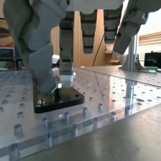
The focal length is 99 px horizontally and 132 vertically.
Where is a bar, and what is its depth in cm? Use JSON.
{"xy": [70, 101], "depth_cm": 13.2}
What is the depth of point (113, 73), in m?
0.41
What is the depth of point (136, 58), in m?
0.46
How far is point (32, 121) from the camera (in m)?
0.10
